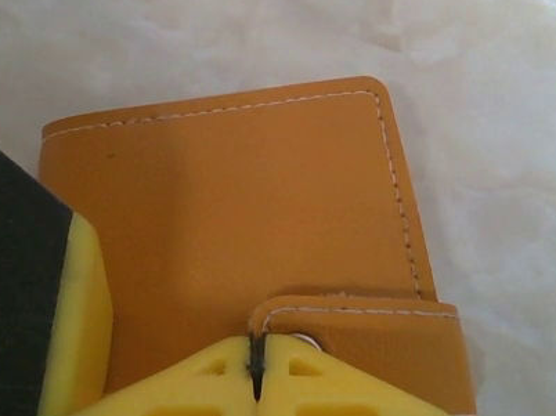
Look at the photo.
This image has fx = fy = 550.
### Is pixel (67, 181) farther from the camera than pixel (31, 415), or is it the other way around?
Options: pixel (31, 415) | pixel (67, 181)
pixel (67, 181)

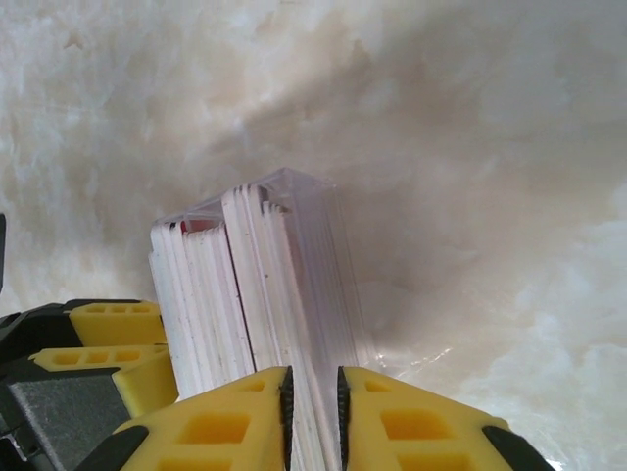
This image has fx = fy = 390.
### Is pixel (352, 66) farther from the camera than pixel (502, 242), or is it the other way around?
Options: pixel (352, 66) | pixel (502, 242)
pixel (352, 66)

